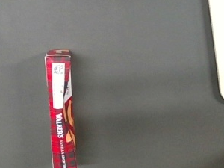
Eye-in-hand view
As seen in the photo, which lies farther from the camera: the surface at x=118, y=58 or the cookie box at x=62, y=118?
the surface at x=118, y=58
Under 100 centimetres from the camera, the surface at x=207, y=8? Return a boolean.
true
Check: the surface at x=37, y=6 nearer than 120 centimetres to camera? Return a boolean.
true
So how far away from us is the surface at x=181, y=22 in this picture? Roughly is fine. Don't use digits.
fifty-seven centimetres
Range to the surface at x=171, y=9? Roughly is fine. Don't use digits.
fifty-six centimetres
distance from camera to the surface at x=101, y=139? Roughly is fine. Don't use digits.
fifty-nine centimetres
